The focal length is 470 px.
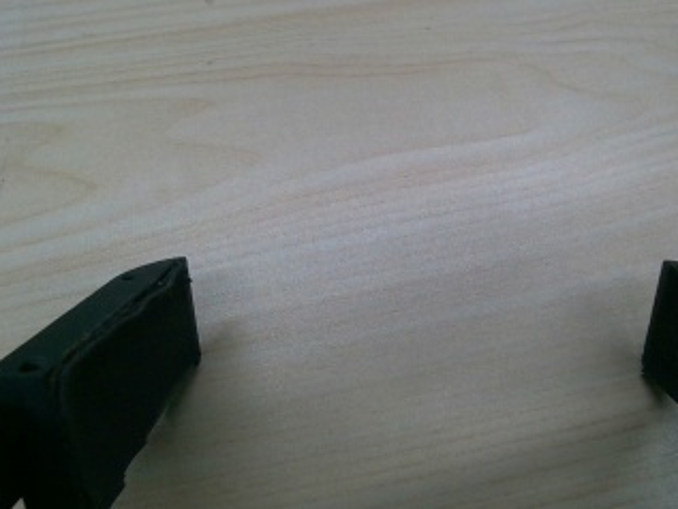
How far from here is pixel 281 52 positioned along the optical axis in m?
0.14

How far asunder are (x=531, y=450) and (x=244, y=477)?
0.179ft

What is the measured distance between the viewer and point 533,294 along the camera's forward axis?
9.9 centimetres

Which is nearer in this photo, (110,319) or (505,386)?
(110,319)

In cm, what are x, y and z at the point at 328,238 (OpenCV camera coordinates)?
(-0.2, -0.4, 11.0)

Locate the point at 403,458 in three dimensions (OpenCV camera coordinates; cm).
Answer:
(1.2, 3.9, 8.7)

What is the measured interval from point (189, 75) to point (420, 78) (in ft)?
0.22

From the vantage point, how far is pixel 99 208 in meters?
0.12

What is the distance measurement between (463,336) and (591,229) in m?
0.04

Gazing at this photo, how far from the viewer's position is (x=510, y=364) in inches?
3.65

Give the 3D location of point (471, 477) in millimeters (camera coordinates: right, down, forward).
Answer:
(25, 42, 84)

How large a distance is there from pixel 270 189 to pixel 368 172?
0.98 inches

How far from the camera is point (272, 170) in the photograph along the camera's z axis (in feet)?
0.39

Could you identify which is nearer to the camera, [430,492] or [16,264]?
[430,492]

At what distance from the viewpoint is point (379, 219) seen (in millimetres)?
111

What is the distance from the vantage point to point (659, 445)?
0.08 m

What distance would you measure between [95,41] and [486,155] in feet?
0.40

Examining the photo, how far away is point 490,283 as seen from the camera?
10.1 cm

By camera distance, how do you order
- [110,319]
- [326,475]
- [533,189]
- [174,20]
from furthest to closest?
[174,20]
[533,189]
[326,475]
[110,319]

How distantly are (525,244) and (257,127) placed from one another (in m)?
0.07

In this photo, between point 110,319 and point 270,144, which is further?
point 270,144

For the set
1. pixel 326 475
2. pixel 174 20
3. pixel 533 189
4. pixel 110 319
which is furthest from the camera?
pixel 174 20

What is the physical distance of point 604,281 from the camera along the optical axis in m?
0.10
